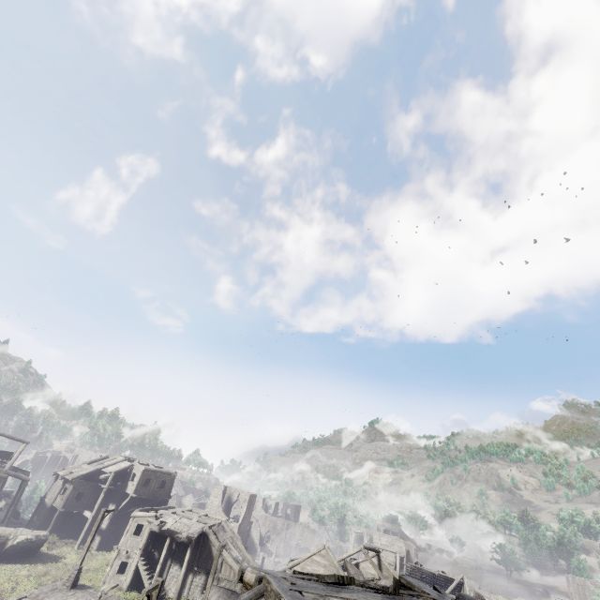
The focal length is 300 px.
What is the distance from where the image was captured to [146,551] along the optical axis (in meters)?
28.5

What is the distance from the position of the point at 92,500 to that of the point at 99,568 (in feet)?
29.5

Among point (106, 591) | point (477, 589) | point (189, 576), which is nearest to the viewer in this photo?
point (106, 591)

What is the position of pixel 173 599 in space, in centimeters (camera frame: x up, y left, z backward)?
(-2577, 1085, -2581)

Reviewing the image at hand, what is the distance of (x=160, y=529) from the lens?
2853 centimetres

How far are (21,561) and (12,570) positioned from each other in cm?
358

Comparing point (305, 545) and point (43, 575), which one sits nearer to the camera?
point (43, 575)

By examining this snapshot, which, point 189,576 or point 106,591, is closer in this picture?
point 106,591

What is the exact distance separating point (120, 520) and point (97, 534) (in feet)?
7.90

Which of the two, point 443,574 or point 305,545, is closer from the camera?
point 443,574

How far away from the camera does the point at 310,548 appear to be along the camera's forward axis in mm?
74250

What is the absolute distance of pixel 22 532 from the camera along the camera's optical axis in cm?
2766

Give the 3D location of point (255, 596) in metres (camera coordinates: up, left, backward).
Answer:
(-5.72, 0.86, -5.79)

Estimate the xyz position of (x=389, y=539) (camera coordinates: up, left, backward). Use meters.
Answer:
(-46.43, -17.36, -58.16)

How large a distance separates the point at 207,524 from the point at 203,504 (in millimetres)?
50751

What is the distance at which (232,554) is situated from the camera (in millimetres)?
30234

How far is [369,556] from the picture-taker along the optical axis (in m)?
39.9

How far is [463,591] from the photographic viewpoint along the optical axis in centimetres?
4359

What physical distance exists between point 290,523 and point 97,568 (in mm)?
59241

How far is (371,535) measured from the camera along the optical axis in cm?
6444

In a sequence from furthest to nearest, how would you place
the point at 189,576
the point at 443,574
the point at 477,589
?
the point at 477,589
the point at 443,574
the point at 189,576

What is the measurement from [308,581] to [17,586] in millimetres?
32076

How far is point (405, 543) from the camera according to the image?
191ft
